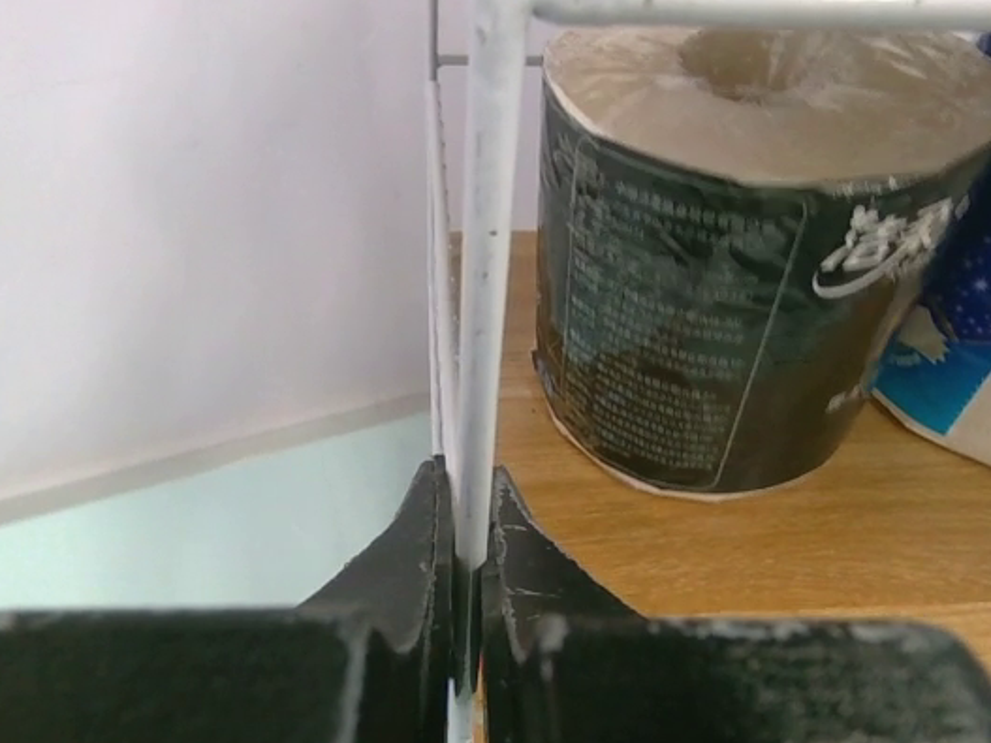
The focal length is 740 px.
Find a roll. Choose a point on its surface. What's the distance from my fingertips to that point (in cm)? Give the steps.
Where the fingertips would meet: pixel (469, 484), depth ~ 14.9 cm
Roll: pixel (755, 189), depth ~ 14.4 cm
Forward = object depth - fingertip depth = 14.4 - 14.9 = -0.5 cm
Right of the fingertips ~ 5.6 cm
Down from the fingertips ~ -5.9 cm
Total distance = sqrt(forward**2 + right**2 + down**2) = sqrt((-0.5)**2 + 5.6**2 + (-5.9)**2) = 8.1 cm
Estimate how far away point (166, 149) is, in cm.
38.0
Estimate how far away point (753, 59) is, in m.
0.177
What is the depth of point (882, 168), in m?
0.146
